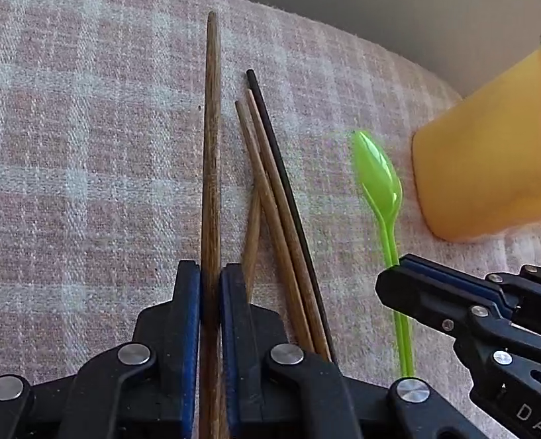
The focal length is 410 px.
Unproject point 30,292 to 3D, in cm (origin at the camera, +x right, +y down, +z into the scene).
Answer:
(-9.5, 3.2, 14.3)

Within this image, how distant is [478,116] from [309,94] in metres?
0.123

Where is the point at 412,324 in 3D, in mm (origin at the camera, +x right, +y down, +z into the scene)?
(96, 71, 256)

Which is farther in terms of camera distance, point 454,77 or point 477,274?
point 454,77

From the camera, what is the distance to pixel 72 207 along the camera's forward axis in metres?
0.160

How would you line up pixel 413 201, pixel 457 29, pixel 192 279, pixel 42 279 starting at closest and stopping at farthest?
pixel 192 279
pixel 42 279
pixel 413 201
pixel 457 29

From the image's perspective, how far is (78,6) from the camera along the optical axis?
0.178 meters

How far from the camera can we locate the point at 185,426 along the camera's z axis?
0.223ft

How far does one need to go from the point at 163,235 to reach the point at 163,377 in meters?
0.110

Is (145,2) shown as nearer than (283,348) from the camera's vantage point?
No

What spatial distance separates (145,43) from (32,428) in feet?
0.632

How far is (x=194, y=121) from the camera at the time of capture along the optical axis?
0.202 metres

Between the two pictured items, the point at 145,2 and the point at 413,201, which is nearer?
the point at 145,2

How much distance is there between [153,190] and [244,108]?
0.236 ft

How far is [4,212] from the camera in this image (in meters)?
0.143

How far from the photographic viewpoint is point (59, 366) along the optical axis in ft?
0.468

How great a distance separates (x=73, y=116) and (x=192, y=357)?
0.444 feet

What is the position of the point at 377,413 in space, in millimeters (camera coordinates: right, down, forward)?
(22, 39, 73)

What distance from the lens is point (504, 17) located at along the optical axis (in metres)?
0.336

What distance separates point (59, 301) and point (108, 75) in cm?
11.1

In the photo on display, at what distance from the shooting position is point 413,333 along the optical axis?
0.255 meters

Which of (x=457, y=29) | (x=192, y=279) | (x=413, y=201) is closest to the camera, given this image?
(x=192, y=279)

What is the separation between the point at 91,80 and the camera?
0.175 meters
